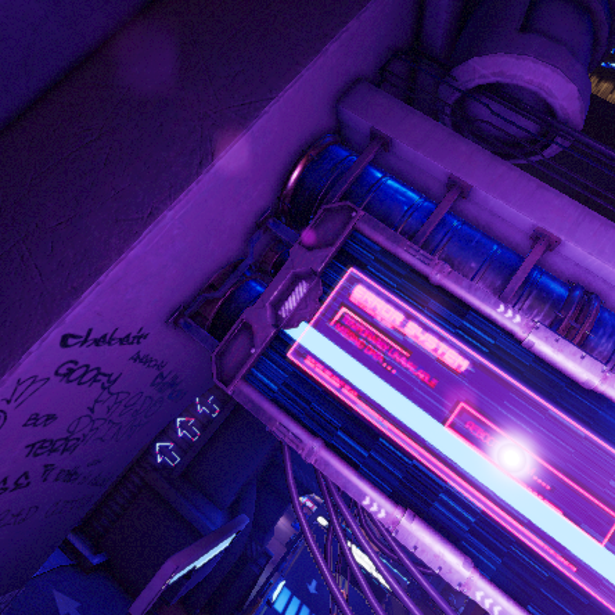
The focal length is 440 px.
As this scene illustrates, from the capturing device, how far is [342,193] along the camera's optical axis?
699 centimetres

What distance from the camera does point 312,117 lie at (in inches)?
272

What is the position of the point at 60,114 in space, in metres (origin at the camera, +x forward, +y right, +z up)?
(6.33, -3.35, 2.67)

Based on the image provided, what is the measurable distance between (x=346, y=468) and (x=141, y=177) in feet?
14.9

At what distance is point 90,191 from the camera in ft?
19.4

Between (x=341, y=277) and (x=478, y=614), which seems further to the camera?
(x=478, y=614)

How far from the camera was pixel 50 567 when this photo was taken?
19.0m

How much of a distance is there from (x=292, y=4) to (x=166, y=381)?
6.68 meters

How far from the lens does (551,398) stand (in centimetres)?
526

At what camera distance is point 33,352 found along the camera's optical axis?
5.42 meters

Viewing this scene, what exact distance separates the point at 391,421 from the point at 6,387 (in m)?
4.50

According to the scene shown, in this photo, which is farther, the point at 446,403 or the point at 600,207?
the point at 600,207

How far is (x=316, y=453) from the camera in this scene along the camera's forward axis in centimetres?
572

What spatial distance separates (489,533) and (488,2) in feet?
27.7

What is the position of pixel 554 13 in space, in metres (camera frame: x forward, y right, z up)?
(6.78, 4.14, 4.93)

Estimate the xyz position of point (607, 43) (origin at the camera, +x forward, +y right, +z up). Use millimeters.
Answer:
(7450, 5565, 4903)

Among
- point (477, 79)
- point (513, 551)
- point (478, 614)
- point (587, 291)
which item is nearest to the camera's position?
point (513, 551)

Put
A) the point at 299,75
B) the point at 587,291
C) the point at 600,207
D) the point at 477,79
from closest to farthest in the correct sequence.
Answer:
the point at 299,75 → the point at 587,291 → the point at 477,79 → the point at 600,207

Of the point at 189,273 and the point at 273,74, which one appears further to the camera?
the point at 189,273

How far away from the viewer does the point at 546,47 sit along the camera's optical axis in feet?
20.9

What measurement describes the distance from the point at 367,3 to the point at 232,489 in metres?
20.7

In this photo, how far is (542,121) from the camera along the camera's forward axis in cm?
683

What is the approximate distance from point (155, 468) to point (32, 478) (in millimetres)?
16538
